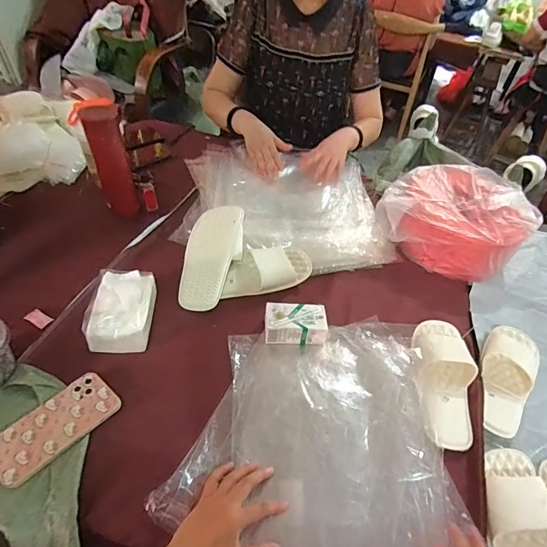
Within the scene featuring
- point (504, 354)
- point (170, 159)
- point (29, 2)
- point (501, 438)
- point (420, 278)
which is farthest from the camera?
point (29, 2)

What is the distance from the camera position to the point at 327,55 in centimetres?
102.0

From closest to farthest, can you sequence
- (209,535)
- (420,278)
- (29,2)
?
1. (209,535)
2. (420,278)
3. (29,2)

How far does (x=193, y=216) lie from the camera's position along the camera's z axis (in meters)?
0.874

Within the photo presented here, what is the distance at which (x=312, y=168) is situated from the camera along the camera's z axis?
3.175 feet

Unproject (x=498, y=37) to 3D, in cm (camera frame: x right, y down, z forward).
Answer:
(124.3, -128.7, 208.8)

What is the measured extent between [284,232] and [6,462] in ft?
1.928

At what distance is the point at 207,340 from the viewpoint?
0.644 metres

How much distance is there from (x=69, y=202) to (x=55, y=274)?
0.192 meters

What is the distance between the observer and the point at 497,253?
735 mm

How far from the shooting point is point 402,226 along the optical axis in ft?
2.599

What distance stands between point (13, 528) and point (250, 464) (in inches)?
11.44

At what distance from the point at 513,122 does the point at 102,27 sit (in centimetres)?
204.2

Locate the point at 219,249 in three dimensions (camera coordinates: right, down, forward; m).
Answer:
(-0.100, -0.042, 0.737)

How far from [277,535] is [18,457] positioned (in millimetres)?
353

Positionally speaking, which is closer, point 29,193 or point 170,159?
point 29,193

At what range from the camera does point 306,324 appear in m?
0.648

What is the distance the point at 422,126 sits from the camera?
1.338 m

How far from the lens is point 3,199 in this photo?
859 millimetres

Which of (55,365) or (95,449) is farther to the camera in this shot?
(55,365)

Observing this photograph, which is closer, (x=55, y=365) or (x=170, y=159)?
(x=55, y=365)

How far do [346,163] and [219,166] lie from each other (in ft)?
1.112

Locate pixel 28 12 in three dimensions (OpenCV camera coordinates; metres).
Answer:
(-0.985, -1.051, 1.725)
